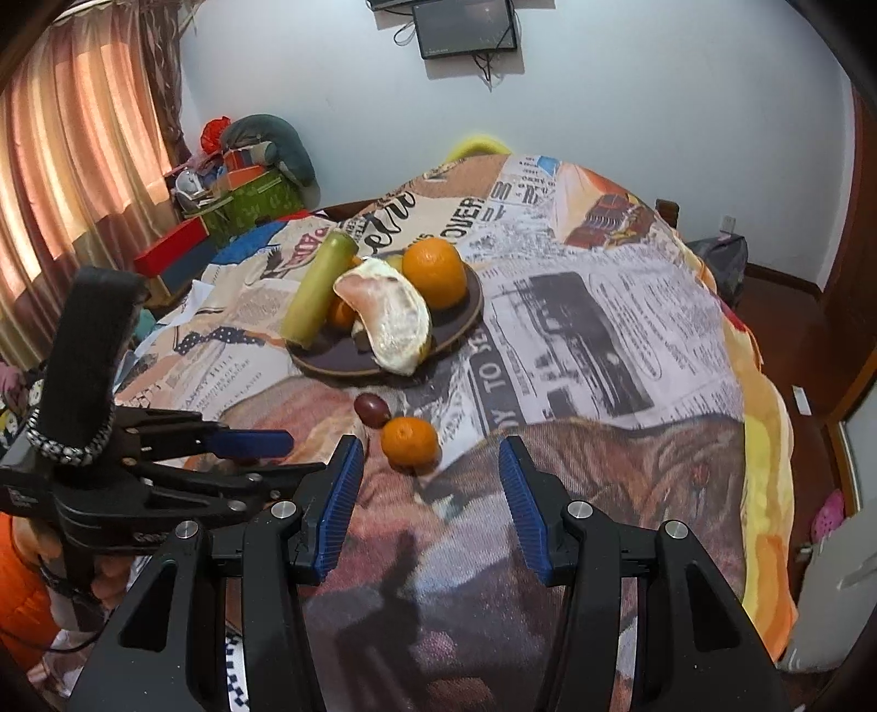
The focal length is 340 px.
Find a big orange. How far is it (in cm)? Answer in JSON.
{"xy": [433, 265], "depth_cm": 27.0}
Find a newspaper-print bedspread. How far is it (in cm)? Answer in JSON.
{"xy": [607, 352], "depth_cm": 24.7}
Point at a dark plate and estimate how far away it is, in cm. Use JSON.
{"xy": [333, 354], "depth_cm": 29.1}
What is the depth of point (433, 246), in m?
0.277
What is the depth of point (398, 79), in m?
1.098
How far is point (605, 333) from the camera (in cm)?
26.1
